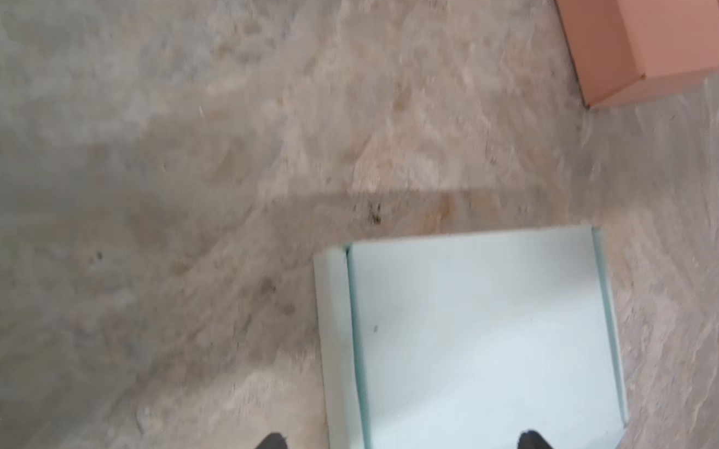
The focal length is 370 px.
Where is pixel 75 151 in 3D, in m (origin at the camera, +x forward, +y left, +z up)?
(0.154, 0.106, 0.025)

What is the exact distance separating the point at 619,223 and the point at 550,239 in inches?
5.18

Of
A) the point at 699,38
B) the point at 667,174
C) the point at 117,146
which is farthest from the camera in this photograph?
the point at 667,174

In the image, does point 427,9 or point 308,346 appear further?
point 427,9

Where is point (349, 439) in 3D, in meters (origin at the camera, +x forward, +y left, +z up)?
(0.130, 0.003, -0.072)

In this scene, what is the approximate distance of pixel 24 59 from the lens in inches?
6.05

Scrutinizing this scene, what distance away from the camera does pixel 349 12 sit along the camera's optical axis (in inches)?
8.03

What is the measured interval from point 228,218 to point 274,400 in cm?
7.7

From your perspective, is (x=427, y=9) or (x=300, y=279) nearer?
(x=300, y=279)

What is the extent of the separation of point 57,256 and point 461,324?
15.5cm

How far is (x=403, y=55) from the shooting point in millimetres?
212

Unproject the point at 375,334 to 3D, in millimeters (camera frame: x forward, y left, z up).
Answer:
(139, -7, -40)

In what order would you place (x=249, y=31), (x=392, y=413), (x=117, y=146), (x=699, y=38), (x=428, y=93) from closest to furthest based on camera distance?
1. (x=392, y=413)
2. (x=117, y=146)
3. (x=249, y=31)
4. (x=428, y=93)
5. (x=699, y=38)

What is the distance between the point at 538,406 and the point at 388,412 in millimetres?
77

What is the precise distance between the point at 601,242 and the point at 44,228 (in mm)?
250

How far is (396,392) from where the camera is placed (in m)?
0.138

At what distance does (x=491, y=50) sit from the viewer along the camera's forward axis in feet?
0.779

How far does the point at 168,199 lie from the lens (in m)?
0.162

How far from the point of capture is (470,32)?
0.233m

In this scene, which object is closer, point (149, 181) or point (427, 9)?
point (149, 181)

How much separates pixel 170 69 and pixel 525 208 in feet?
0.665

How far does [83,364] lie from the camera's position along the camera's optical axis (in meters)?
0.144

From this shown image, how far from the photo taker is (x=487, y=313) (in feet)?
0.516
